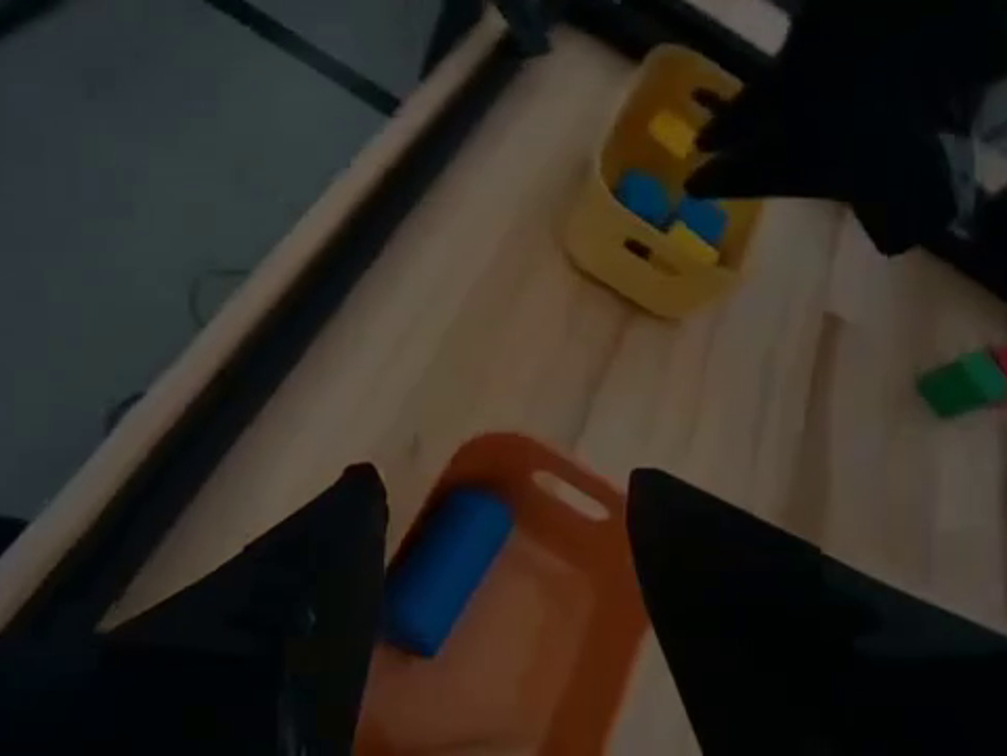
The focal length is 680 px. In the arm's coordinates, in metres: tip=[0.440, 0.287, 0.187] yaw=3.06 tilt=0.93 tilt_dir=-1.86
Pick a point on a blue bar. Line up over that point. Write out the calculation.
Blue bar: pixel (450, 568)
Spot straight below the gripper: (356, 676)
Error right in the image ~ 0.027 m
Error up in the image ~ 0.034 m
Image right, in the arm's axes = (cos(yaw), sin(yaw)) = (cos(3.06), sin(3.06)) = (-0.997, 0.082)
Image up, in the arm's axes = (-sin(yaw), cos(yaw)) = (-0.082, -0.997)
Move = error right * image right + error up * image up = 0.027 * (-0.997, 0.082) + 0.034 * (-0.082, -0.997) = (-0.030, -0.032) m
Goal = tip + move = (0.440, 0.287) + (-0.030, -0.032) = (0.410, 0.255) m
Distance to move = sqrt((-0.030)**2 + (-0.032)**2) = 0.044 m
Lined up to begin with (within 0.02 m)? 0.044 >= 0.02, so no
